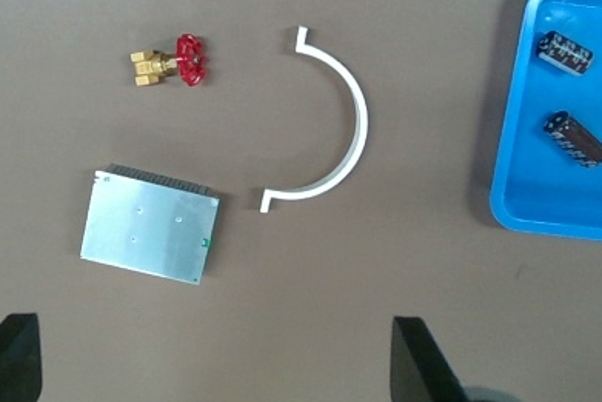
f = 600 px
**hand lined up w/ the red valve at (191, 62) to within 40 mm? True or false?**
False.

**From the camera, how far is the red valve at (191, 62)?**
About 586 mm.

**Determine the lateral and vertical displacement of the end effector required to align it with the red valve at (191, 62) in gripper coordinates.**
50 mm left, 85 mm up.

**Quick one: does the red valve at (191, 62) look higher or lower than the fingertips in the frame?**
Higher.

